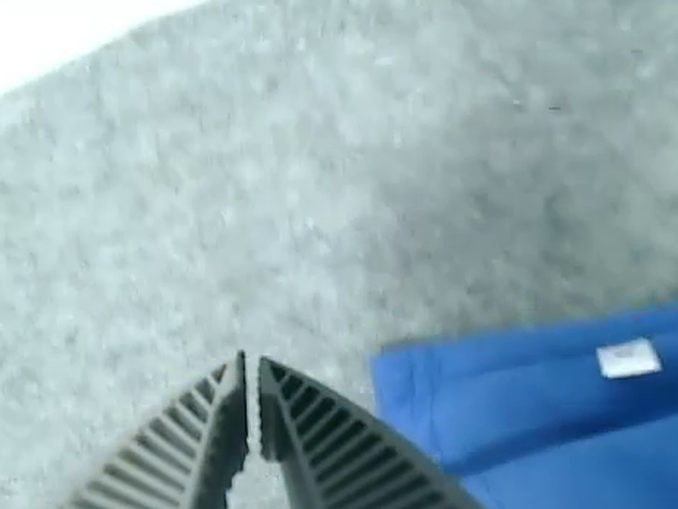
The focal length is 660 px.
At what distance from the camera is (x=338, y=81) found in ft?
0.86

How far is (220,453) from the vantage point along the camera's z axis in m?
0.10

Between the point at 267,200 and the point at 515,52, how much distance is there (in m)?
0.11

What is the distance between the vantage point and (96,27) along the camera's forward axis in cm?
30.2

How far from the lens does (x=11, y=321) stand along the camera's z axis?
27.0cm

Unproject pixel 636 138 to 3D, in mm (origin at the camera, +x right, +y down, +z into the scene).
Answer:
(99, -39, 230)

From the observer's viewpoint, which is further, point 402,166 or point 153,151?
point 153,151

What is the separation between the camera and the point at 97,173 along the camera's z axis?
0.28 metres

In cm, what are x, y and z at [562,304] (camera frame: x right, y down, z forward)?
(7.3, 1.6, 22.1)

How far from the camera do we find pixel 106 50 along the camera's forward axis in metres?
0.30

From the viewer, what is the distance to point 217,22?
0.29 meters

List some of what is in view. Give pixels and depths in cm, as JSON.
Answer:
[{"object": "small white label", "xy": [628, 360], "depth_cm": 21.2}]

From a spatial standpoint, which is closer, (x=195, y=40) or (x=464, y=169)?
(x=464, y=169)

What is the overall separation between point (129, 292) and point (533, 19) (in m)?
0.18

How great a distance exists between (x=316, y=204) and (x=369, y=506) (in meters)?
0.17

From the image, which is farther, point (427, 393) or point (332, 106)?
point (332, 106)

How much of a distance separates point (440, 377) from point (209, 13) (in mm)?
183

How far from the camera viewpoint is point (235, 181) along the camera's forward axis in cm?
26.3
